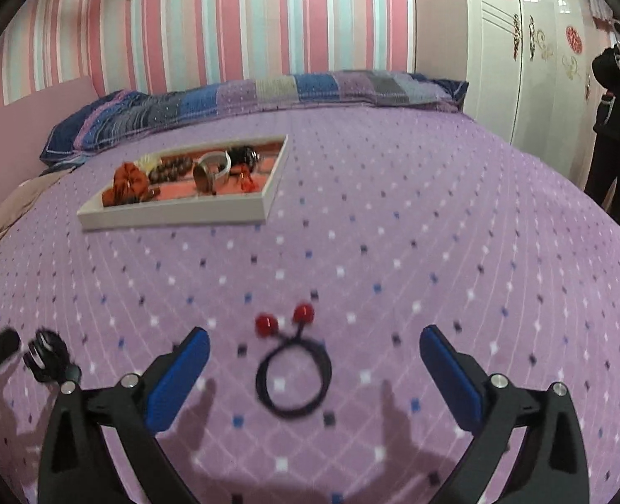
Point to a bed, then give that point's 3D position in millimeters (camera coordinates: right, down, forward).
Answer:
[437, 229], at (144, -26, 263)

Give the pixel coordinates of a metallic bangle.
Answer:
(211, 171)

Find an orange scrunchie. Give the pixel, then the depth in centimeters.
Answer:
(130, 179), 35.7 centimeters

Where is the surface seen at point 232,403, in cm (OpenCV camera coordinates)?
(-4.8, 9.3, 13.3)

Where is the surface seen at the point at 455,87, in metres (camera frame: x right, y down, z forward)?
(0.715, -0.814, 0.916)

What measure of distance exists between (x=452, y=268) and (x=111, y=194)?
19.92 inches

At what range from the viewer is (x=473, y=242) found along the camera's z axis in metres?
0.242

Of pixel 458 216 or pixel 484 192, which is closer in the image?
pixel 458 216

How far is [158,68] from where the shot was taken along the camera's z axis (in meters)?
1.140

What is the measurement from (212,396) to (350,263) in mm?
160

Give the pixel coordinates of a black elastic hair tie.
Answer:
(294, 380)

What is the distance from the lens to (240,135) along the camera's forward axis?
618mm

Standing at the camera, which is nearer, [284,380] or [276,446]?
[276,446]

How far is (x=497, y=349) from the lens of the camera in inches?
5.74

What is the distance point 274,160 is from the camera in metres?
0.433

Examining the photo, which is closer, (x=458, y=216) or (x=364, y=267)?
(x=364, y=267)

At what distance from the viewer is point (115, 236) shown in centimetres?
28.4

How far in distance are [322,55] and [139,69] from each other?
1251 millimetres

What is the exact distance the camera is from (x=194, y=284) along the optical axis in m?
0.216

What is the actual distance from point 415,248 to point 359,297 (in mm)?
89

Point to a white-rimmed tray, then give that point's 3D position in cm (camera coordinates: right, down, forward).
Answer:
(180, 216), at (-15.9, -4.3, 28.4)

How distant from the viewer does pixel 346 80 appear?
0.907 m

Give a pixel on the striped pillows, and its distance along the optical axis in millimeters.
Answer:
(271, 92), 872 millimeters
